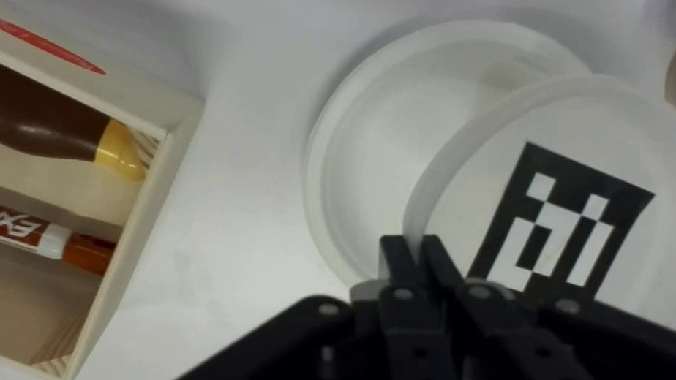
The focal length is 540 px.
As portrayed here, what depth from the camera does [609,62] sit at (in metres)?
0.253

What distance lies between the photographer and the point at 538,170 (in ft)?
0.596

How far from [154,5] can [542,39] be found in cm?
17.0

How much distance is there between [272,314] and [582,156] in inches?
7.14

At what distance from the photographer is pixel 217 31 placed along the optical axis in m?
0.241

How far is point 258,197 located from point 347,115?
63 millimetres

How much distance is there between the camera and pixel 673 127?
0.181 meters

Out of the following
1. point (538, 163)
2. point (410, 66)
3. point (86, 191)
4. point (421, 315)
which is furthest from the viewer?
point (86, 191)

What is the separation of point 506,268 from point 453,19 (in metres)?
0.116

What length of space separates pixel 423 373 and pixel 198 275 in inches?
8.39

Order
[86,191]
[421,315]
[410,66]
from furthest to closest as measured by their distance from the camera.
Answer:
[86,191], [410,66], [421,315]

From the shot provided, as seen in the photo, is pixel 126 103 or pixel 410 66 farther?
pixel 410 66

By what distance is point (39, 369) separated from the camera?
226 millimetres

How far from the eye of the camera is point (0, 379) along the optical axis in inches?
12.02

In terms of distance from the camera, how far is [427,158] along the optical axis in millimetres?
260

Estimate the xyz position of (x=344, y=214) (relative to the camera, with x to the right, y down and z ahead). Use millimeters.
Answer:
(3, 12, 266)

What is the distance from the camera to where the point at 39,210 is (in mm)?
263

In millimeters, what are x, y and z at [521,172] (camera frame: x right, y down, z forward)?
(61, -6, 181)

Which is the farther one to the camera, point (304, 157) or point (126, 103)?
point (304, 157)

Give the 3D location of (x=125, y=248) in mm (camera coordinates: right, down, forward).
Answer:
(-85, 23, 210)

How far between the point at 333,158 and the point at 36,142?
13.6 centimetres

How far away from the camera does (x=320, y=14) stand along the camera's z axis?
9.46 inches

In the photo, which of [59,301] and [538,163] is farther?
[59,301]
